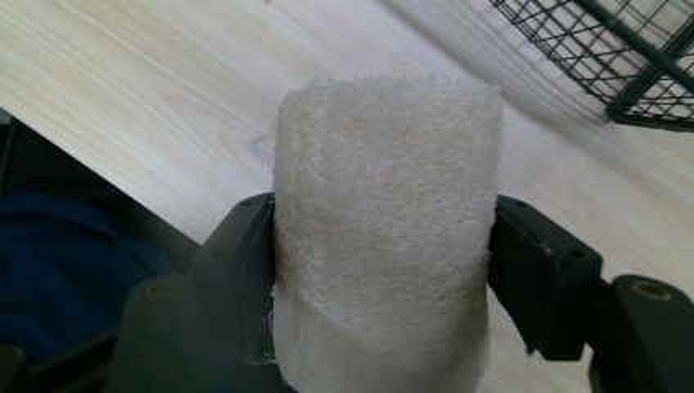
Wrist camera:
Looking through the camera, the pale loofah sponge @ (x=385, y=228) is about 74 mm away.
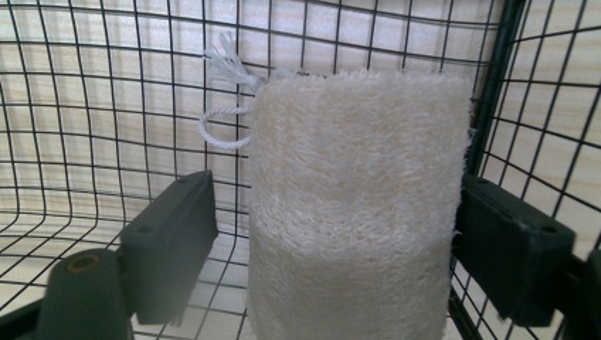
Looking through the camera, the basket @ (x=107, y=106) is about 131 mm away.
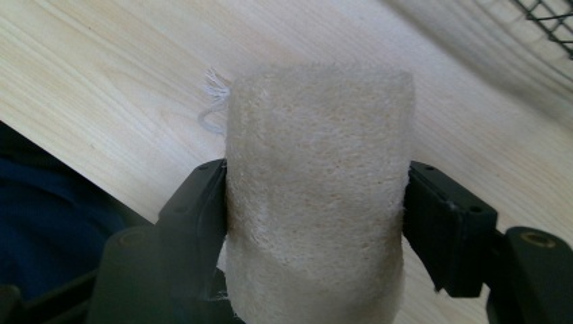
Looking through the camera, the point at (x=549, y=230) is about 155 mm away.
